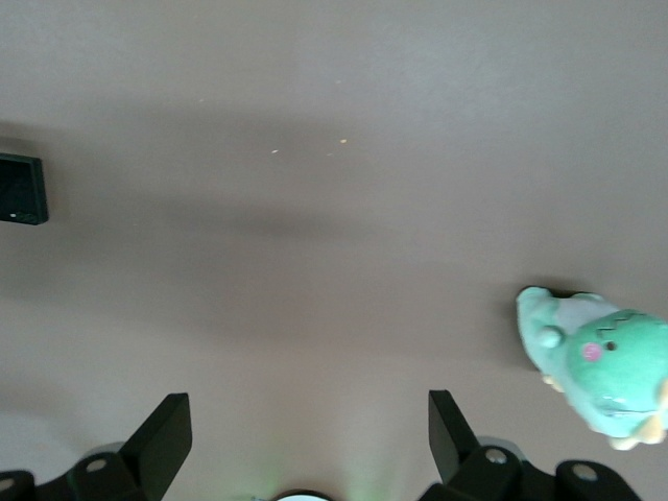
**At which pixel can you see the green plush toy, and how far away, in inches?**
x=600, y=360, 14 in

**What distance is the spot at pixel x=601, y=37 from the camera at, in inches? Digits only.**
16

